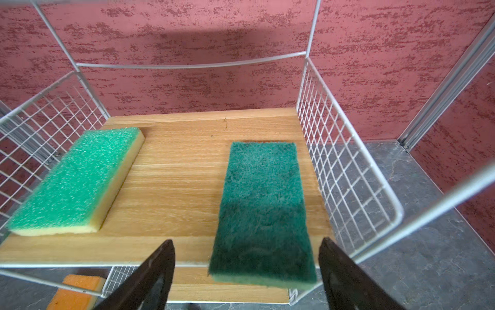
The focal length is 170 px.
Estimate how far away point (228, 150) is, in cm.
21.0
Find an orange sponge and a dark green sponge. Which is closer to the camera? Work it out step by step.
Orange sponge: pixel (67, 299), depth ≈ 31.0 cm
Dark green sponge: pixel (262, 248), depth ≈ 11.9 cm
Compare the depths: 11.9 < 31.0
Closer to the camera: dark green sponge
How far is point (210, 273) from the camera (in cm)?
11.4
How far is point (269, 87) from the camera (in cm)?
44.6
